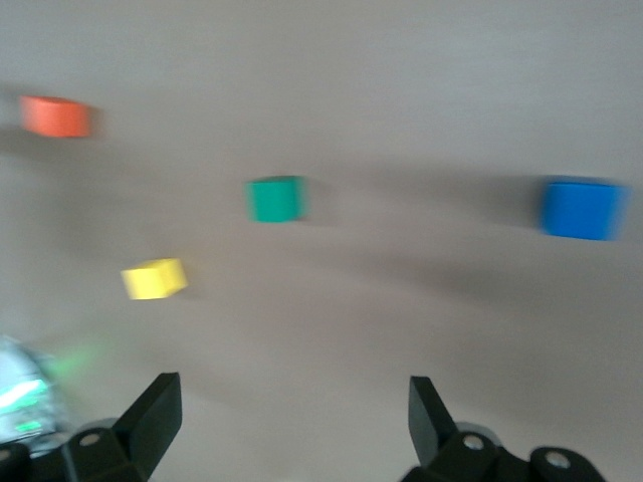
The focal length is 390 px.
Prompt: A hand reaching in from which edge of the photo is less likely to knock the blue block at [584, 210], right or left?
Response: Left.

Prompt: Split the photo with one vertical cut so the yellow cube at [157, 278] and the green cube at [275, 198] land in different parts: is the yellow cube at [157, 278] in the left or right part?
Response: Left.

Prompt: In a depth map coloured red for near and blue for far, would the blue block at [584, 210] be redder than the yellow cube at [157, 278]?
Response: Yes.

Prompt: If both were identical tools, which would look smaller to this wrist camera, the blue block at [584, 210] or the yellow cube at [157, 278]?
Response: The yellow cube.

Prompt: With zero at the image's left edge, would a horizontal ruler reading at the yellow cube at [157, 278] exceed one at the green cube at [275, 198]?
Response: No.

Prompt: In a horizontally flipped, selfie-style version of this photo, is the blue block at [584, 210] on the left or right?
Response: Left.

